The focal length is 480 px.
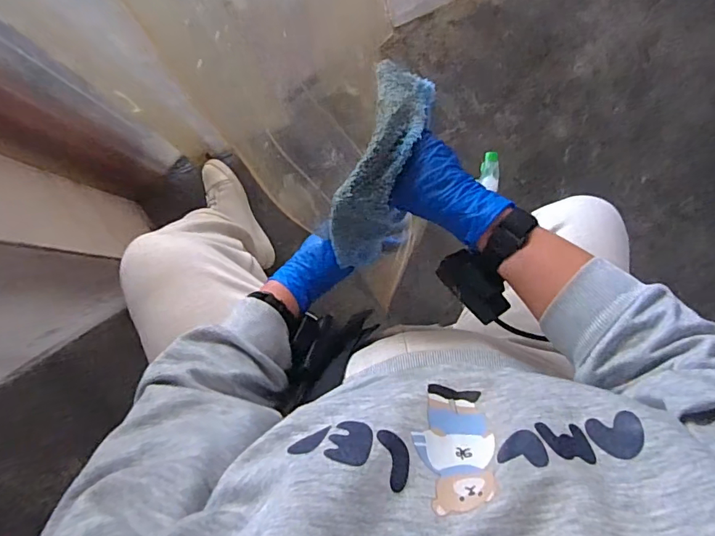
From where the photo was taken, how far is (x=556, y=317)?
364 mm

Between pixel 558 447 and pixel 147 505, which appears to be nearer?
pixel 558 447

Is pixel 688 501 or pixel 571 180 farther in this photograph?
pixel 571 180

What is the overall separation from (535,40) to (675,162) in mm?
400

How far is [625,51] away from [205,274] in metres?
1.013

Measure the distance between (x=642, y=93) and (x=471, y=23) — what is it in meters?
0.404

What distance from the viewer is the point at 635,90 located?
1002 mm

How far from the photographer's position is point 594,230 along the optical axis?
1.854 ft

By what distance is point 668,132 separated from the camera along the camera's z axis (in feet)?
3.271

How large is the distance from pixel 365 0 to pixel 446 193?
2.173 feet

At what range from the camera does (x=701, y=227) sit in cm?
99.7

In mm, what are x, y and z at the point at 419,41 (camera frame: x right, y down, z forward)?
(136, -492, 1038)

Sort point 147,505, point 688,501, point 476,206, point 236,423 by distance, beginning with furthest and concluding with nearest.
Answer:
1. point 476,206
2. point 236,423
3. point 147,505
4. point 688,501

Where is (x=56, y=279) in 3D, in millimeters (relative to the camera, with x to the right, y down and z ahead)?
(-520, 20, 885)

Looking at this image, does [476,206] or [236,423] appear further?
[476,206]

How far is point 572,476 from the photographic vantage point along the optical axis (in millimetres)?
203

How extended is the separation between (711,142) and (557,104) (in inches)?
13.58

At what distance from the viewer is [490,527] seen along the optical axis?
0.644 ft

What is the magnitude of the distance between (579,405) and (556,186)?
87.0cm

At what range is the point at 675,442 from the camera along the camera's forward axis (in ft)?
0.684

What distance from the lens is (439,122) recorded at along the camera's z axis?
1.018 meters

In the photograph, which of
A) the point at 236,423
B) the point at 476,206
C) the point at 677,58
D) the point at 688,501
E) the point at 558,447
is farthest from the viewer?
the point at 677,58

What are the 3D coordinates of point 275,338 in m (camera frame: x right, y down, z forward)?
(-0.072, 0.063, 0.436)
